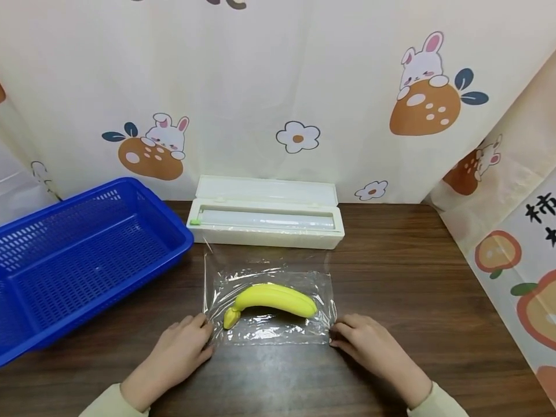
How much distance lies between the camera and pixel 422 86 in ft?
1.639

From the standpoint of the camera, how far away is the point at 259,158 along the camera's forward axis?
1.978 ft

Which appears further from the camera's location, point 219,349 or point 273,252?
point 273,252

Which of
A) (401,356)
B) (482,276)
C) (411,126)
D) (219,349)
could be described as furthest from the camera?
(482,276)

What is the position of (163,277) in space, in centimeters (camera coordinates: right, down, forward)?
(-24.1, 16.2, 55.8)

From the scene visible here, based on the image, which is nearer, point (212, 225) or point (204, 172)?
point (212, 225)

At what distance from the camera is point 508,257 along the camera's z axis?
21.94 inches

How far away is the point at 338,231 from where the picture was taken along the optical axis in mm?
601

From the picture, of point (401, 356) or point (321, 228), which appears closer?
point (401, 356)

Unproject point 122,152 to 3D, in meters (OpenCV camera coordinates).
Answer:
(-0.319, -0.126, 0.542)

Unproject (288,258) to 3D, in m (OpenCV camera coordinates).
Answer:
(0.024, 0.126, 0.605)

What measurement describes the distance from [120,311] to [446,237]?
0.785 metres

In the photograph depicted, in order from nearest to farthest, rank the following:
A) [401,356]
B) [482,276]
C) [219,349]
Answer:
[401,356] < [219,349] < [482,276]

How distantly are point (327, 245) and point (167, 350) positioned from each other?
0.376 m

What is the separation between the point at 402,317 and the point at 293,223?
12.06 inches

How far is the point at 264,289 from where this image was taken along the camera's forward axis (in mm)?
484

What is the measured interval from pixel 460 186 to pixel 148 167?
76.2 cm

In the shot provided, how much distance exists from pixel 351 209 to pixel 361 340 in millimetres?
414

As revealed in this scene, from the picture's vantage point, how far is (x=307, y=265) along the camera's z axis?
60.5 centimetres

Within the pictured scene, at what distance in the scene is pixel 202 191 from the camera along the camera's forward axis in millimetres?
623

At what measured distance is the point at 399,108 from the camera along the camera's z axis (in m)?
0.534

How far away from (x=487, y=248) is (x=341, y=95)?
492mm

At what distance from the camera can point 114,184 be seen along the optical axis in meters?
0.579
